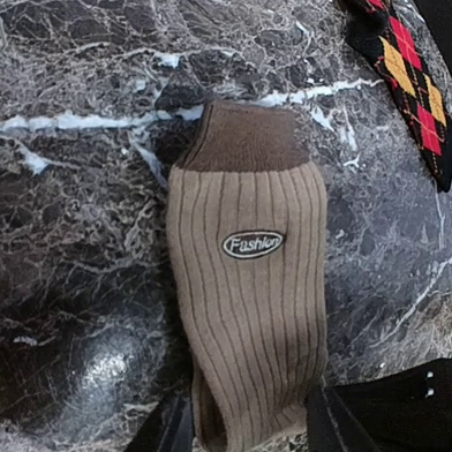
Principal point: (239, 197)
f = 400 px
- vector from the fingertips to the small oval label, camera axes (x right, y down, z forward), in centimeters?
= [0.1, -3.5, 6.7]
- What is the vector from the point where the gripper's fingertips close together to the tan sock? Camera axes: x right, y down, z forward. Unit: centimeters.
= [0.0, -5.6, 6.5]
